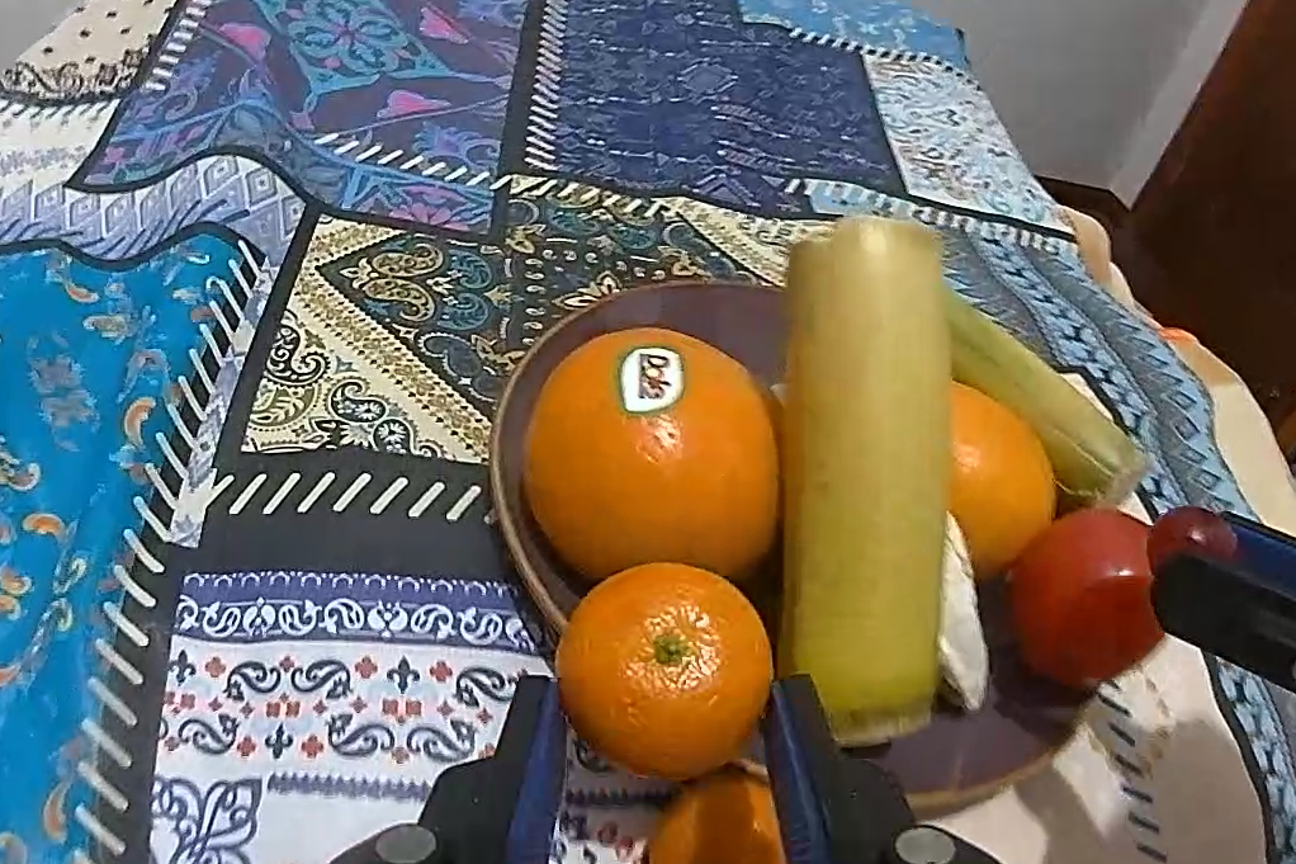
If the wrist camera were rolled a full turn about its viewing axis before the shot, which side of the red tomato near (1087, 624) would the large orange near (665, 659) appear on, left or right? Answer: left
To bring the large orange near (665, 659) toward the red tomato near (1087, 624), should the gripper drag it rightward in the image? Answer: yes
